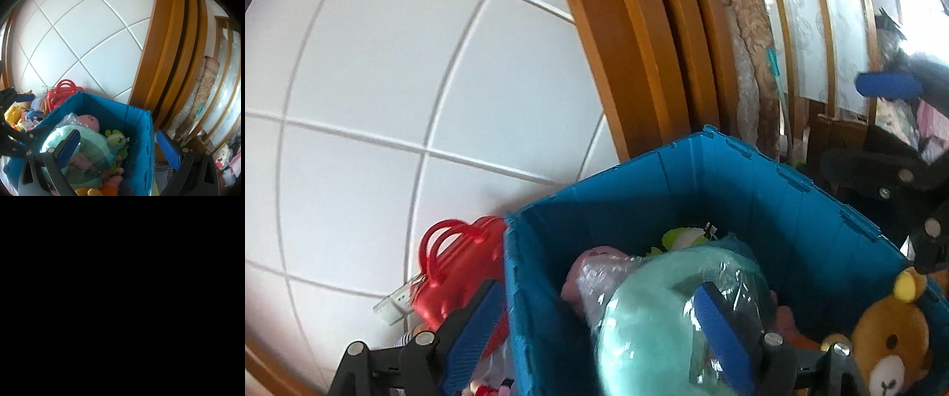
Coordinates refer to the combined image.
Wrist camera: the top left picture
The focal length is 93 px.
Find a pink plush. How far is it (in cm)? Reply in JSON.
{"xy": [90, 120], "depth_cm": 46.4}
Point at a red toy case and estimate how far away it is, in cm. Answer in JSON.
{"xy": [63, 93], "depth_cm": 55.3}
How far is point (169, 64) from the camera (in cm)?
49.5
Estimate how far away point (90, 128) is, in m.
0.307
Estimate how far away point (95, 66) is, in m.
0.642
